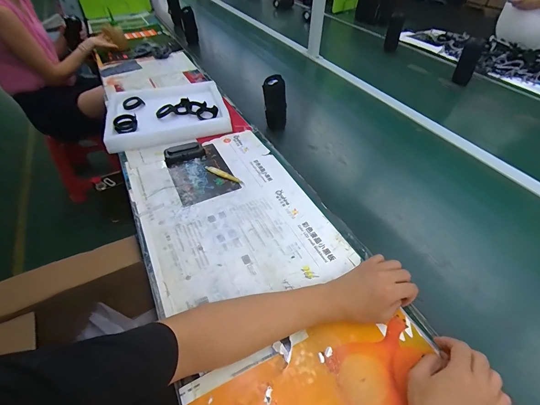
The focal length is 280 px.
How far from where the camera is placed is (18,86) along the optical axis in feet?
4.440

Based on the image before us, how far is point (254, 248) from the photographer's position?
0.571 meters

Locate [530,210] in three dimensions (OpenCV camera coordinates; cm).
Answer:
(73.6, 2.3, 79.5)

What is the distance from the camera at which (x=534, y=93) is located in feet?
3.748

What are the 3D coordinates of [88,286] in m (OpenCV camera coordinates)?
(-0.630, 0.292, 0.974)

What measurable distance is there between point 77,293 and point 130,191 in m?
0.524

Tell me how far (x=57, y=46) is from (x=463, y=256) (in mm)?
2058

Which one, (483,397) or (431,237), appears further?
(431,237)

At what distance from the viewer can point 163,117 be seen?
874 millimetres

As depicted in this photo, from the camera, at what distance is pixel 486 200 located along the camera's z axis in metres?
0.858

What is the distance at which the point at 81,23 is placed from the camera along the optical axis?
1.360 meters

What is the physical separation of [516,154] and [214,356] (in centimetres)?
159.5

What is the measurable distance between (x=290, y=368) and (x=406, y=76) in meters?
1.552

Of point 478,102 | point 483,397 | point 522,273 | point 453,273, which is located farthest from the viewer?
point 478,102

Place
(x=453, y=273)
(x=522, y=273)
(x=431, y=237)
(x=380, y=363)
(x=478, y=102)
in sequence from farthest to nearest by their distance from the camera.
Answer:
(x=478, y=102), (x=431, y=237), (x=522, y=273), (x=453, y=273), (x=380, y=363)

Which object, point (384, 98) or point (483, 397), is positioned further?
point (384, 98)

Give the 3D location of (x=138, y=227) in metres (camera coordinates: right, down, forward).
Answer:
(-0.290, 0.056, 0.618)

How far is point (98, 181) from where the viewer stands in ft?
4.712

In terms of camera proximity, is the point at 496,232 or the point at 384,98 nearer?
the point at 496,232

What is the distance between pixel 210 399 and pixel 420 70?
63.13 inches

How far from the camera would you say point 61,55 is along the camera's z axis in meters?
1.544

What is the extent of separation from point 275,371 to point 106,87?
118.1cm

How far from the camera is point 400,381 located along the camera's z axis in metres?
0.408
